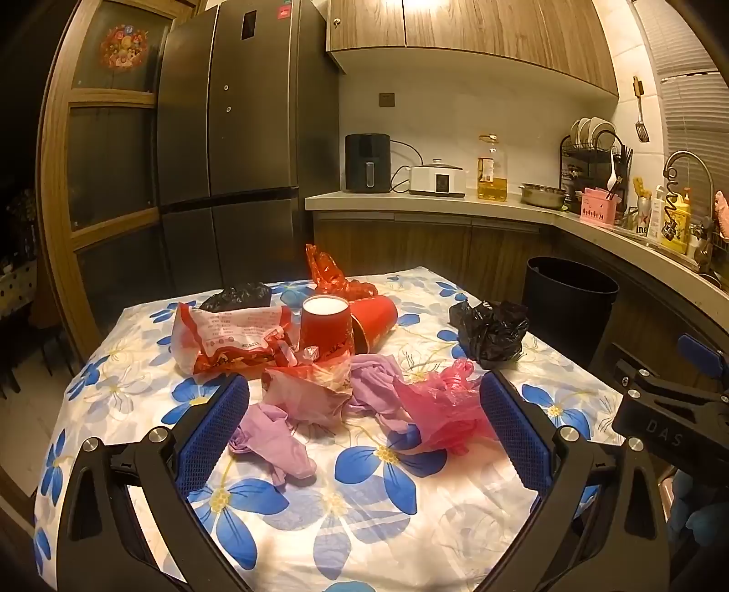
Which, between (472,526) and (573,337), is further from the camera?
(573,337)

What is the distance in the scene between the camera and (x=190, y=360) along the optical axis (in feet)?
0.91

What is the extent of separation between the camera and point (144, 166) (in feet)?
3.09

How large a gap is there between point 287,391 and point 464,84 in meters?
1.68

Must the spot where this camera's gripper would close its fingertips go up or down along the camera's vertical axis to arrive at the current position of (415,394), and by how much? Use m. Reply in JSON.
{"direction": "down", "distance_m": 0.035}

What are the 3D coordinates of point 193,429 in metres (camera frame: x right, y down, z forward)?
(-0.051, 0.039, 0.067)

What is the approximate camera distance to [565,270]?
557 mm

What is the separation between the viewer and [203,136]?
836 millimetres

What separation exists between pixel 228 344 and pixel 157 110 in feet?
4.38

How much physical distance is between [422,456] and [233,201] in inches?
40.39

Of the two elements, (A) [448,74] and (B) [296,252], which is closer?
(B) [296,252]

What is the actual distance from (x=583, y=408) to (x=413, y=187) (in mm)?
1166

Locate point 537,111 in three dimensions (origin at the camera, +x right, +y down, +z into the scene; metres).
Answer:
(1.004, -1.078, 1.117)

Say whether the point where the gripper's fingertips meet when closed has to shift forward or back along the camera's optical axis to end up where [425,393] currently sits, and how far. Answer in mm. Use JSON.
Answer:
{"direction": "forward", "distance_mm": 67}

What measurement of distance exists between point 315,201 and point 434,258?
0.50 metres

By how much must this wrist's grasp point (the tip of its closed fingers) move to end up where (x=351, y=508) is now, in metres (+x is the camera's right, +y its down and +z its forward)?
(-0.008, 0.124, 0.040)

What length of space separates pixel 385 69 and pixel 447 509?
5.787 feet

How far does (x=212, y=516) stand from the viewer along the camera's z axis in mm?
140

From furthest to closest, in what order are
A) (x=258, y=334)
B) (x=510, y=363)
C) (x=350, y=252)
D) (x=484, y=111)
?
(x=484, y=111)
(x=350, y=252)
(x=510, y=363)
(x=258, y=334)

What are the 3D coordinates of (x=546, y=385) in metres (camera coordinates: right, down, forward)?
(0.229, 0.109, 0.286)

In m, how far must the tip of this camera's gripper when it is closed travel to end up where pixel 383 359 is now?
0.16

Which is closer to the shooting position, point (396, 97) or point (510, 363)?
point (510, 363)

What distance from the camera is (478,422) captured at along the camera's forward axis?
0.691 feet

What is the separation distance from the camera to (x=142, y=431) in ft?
0.64

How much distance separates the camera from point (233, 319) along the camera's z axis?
287mm

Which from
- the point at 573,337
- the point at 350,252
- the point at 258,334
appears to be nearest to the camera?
the point at 258,334

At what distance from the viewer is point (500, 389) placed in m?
0.09
